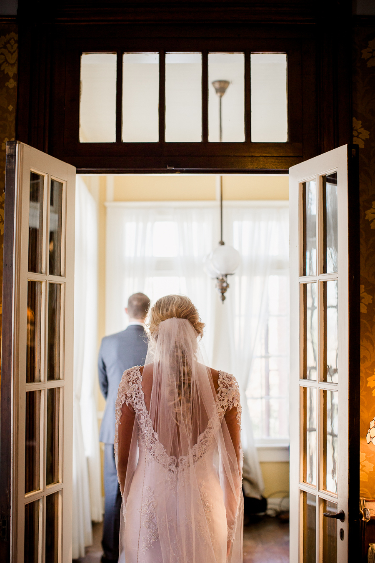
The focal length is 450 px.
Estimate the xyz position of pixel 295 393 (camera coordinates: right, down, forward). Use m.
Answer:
(0.52, 0.54, 2.16)

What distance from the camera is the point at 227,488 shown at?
1990 mm

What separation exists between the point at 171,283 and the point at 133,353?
62.2 inches

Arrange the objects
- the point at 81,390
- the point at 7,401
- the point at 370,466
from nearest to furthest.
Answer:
the point at 7,401
the point at 370,466
the point at 81,390

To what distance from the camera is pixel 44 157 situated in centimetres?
207

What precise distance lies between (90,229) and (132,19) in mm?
2437

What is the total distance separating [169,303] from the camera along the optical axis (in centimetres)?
198

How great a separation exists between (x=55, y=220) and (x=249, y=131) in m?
1.09

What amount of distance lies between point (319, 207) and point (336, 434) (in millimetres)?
1025

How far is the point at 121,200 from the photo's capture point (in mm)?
4973

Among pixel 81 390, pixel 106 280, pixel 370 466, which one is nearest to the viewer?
pixel 370 466

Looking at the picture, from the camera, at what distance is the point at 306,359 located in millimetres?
2139

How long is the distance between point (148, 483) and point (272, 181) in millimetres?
3853

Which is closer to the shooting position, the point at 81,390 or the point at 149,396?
the point at 149,396

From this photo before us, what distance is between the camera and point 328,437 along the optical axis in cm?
200

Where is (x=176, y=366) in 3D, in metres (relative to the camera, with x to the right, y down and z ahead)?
(-0.05, 0.36, 1.90)

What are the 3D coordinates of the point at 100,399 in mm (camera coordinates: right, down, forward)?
(-951, 1282, 4871)

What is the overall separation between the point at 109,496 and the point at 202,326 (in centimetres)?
202

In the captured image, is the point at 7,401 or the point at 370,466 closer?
the point at 7,401

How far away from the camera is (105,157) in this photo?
232 centimetres

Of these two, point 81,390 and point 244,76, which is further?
point 81,390

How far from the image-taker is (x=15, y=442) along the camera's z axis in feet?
5.97

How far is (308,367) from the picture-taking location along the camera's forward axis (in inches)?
83.8
